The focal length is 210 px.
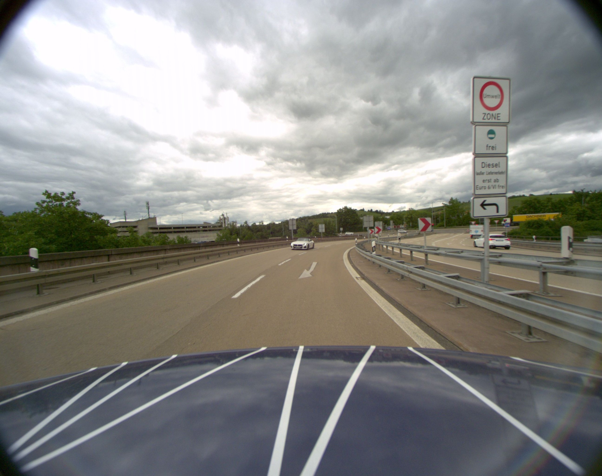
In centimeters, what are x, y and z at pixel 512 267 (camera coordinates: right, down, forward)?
(425, 55, 426)

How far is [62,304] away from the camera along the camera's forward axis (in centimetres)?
515

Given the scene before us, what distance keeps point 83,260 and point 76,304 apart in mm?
2677

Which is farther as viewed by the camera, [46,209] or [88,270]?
[46,209]

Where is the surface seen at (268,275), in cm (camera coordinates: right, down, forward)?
(-146, 150, 912)

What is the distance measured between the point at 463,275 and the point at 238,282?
7.29 m

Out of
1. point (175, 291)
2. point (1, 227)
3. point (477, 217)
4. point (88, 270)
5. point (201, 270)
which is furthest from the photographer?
point (1, 227)

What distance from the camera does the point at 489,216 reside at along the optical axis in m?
4.00

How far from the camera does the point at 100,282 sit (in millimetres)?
7443

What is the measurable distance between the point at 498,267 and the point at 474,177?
100 inches

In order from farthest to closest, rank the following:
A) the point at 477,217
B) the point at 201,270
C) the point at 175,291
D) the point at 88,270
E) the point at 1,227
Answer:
the point at 1,227 > the point at 201,270 > the point at 88,270 > the point at 175,291 > the point at 477,217

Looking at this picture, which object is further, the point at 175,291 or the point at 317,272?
the point at 317,272

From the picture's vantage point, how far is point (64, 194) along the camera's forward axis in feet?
57.8

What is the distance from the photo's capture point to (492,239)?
63.5ft

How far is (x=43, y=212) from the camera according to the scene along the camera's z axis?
15714 millimetres

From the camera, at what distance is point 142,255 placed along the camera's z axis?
9.68 metres

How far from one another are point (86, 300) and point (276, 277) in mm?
5511

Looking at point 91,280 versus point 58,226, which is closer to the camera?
point 91,280

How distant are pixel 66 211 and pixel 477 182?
78.8ft

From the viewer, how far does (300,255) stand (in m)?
17.2

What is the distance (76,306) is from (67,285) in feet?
8.41

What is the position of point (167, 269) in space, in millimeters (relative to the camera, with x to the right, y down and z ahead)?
(-6560, 1395, 10269)

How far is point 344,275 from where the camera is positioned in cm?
867
